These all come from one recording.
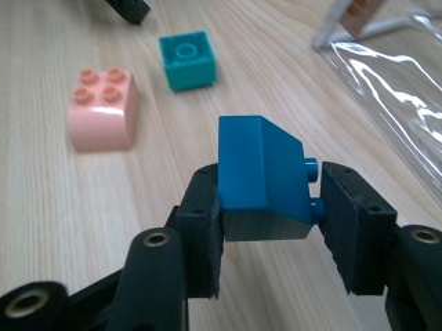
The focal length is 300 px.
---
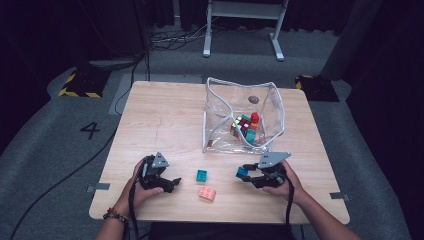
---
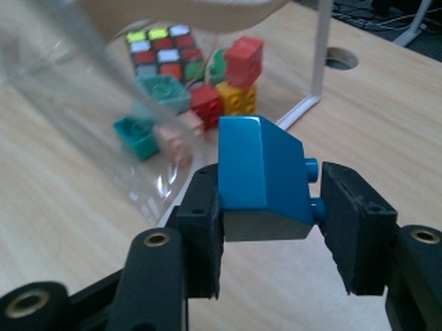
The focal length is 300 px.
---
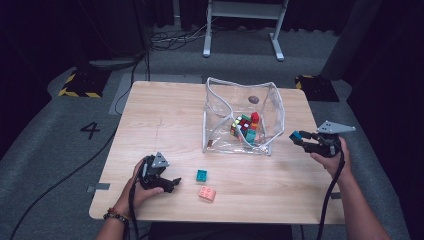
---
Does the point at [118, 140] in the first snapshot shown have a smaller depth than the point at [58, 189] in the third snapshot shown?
Yes.
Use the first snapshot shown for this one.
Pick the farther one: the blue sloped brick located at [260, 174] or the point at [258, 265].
The point at [258, 265].
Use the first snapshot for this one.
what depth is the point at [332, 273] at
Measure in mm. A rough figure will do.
135mm.
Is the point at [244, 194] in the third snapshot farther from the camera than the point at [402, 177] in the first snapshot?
No.
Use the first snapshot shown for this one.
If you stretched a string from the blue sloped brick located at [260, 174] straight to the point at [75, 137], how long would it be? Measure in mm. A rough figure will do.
129mm.
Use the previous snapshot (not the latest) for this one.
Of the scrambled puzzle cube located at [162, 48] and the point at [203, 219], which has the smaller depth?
The point at [203, 219].
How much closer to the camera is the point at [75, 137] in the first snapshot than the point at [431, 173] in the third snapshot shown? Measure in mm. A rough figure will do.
63mm.
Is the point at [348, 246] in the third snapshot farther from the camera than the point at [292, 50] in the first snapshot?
No.
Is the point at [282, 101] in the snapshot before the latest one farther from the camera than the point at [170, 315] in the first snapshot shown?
Yes.
